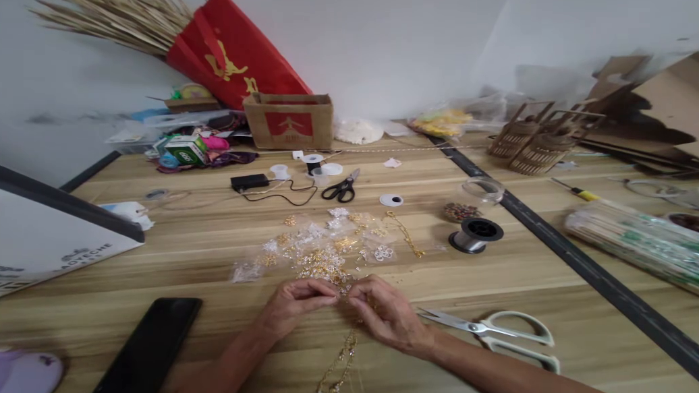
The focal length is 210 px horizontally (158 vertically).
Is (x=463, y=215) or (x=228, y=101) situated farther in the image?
(x=228, y=101)

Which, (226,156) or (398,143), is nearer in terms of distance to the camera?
(226,156)

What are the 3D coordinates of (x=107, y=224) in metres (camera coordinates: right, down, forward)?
(-0.487, 0.073, 0.391)

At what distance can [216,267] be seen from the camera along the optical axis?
1.193 feet

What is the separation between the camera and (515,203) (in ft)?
1.717

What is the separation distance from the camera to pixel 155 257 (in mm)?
385

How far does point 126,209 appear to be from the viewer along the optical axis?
478mm

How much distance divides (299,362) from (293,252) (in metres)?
0.215

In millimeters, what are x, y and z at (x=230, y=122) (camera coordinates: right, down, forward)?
(-418, -339, 762)

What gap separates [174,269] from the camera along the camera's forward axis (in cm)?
35.9

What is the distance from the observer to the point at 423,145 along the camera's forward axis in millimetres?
797

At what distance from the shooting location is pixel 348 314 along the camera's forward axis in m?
0.295

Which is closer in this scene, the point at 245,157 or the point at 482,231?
the point at 482,231

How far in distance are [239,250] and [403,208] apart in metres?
0.385

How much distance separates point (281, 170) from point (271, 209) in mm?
178

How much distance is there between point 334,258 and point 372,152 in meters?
0.517

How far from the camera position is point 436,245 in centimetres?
41.5

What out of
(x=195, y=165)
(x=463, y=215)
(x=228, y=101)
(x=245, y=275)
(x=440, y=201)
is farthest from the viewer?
(x=228, y=101)

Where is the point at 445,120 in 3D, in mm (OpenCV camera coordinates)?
(346, -357, 828)

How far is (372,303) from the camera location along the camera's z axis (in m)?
0.253

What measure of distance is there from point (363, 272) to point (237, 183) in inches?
16.90

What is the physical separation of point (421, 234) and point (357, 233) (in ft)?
0.438

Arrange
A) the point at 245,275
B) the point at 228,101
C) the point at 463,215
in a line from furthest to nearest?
the point at 228,101 → the point at 463,215 → the point at 245,275
